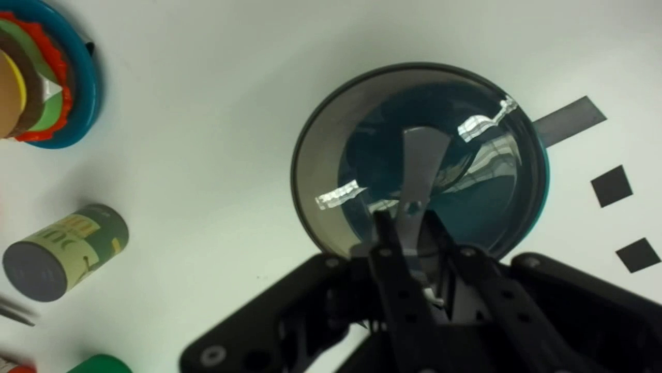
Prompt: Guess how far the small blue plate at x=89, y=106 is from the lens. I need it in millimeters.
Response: 247mm.

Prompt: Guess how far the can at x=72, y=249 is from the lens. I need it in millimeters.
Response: 243mm.

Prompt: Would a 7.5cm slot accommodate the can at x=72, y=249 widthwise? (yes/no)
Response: Yes.

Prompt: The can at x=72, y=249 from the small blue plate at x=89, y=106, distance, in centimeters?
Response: 9.3cm.

